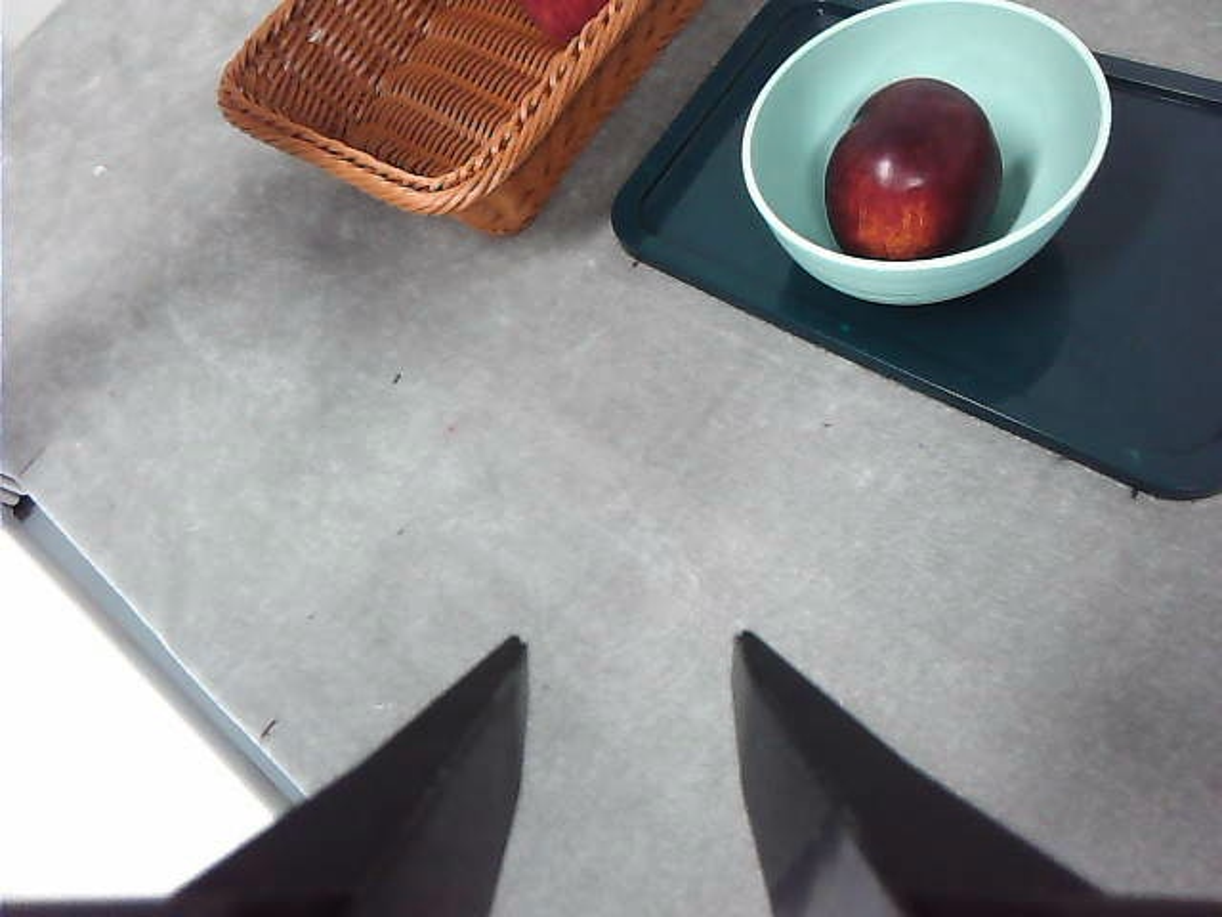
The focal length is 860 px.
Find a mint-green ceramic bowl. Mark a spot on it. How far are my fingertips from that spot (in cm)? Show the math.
Where the fingertips would meet: at (633, 663), depth ≈ 12.3 cm
Mint-green ceramic bowl: at (1028, 71), depth ≈ 31.1 cm
Forward = object depth - fingertip depth = 31.1 - 12.3 = 18.8 cm
Right of the fingertips ≈ 14.4 cm
Down from the fingertips ≈ -16.8 cm
Total distance = √(forward² + right² + down²) = √(18.8² + 14.4² + (-16.8)²) = 29.0 cm
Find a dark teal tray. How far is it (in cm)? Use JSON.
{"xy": [1089, 354], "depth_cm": 30.4}
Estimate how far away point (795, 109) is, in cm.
33.3
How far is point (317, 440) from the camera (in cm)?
39.7
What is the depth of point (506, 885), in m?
0.29
